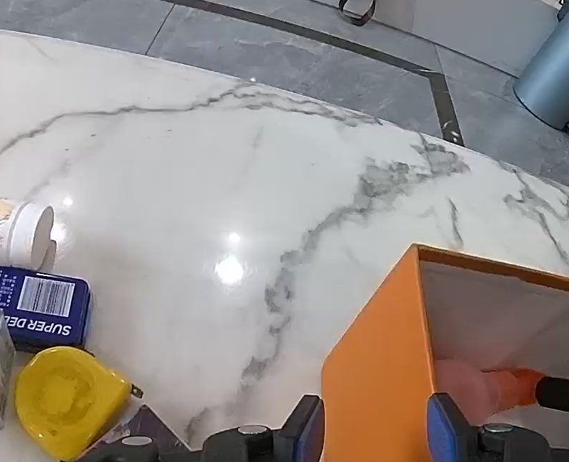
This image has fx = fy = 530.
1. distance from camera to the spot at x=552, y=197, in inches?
20
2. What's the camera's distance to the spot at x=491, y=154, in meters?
1.30
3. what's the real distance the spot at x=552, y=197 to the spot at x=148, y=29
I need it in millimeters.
1055
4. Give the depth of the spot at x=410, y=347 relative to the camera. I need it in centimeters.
20
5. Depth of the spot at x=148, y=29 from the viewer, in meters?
1.22
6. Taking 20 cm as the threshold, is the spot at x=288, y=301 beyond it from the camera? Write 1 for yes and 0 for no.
1
